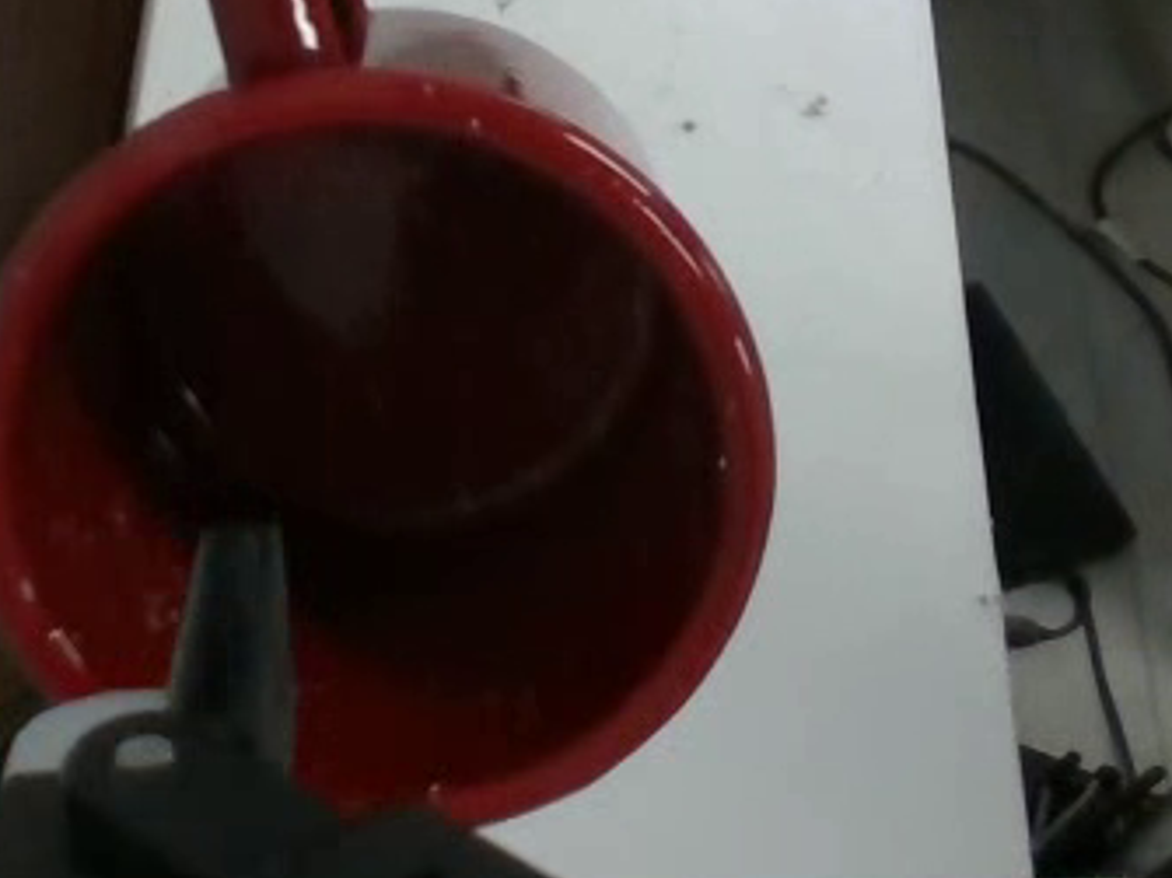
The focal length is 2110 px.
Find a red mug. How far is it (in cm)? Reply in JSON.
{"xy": [369, 306], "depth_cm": 31.5}
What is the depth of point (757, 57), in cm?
65.8
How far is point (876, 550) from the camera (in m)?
0.553
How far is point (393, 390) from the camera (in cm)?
32.2
